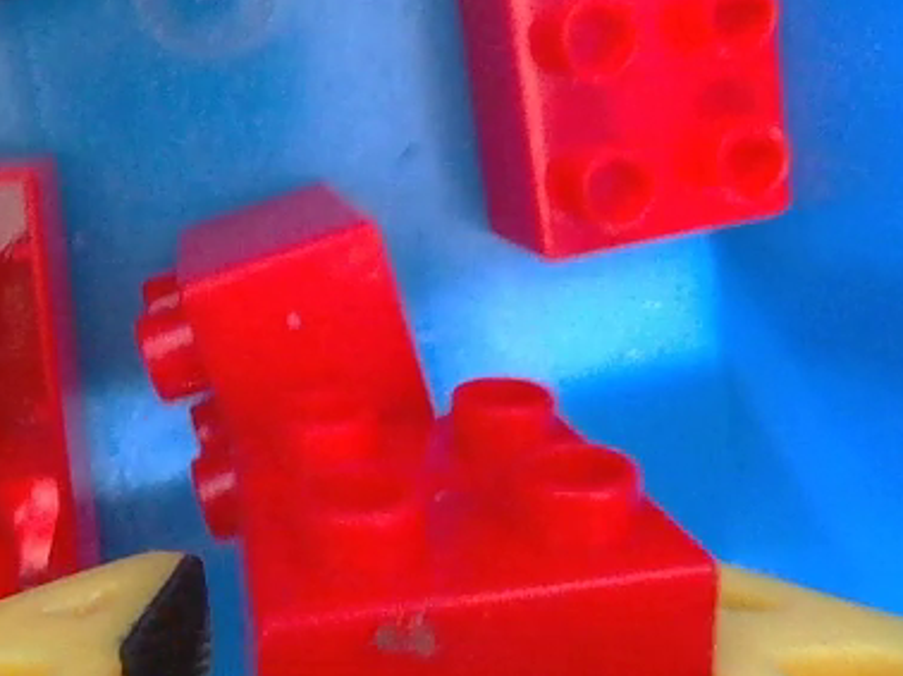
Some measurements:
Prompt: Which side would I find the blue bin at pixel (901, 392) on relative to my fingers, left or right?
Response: right

